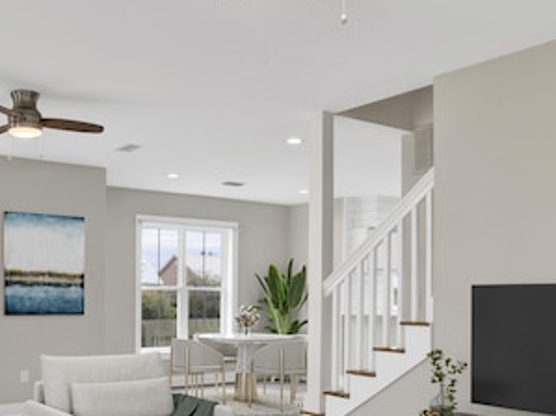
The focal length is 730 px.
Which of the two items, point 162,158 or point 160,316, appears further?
point 160,316

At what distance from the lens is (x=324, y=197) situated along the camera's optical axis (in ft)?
18.2

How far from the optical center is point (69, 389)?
14.0 feet

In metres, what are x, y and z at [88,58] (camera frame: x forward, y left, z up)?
(4.36, 1.12, 0.87)

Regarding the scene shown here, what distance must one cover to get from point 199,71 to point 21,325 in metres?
3.91

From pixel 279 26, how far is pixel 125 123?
7.78ft

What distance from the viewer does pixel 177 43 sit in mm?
4136

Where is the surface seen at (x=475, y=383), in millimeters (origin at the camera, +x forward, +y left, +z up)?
(4121, -1100, -988)

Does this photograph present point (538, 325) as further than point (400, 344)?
No

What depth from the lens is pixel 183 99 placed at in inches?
206

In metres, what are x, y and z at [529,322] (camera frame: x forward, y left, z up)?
(3.88, -1.30, -0.60)

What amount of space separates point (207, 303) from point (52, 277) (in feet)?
10.4

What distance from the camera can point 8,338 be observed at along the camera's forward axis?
7.13 metres

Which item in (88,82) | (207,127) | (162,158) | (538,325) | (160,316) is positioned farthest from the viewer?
(160,316)

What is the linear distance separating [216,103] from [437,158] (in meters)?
1.61

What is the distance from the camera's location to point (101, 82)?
15.8 ft

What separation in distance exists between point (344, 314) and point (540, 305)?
5.66 ft

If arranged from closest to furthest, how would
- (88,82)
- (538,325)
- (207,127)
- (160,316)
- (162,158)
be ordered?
(538,325), (88,82), (207,127), (162,158), (160,316)

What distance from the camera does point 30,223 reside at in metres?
7.34

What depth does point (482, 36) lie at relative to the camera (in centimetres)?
411

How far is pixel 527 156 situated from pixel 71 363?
9.64ft

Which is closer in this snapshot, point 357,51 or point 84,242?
point 357,51

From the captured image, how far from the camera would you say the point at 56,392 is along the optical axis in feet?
14.0
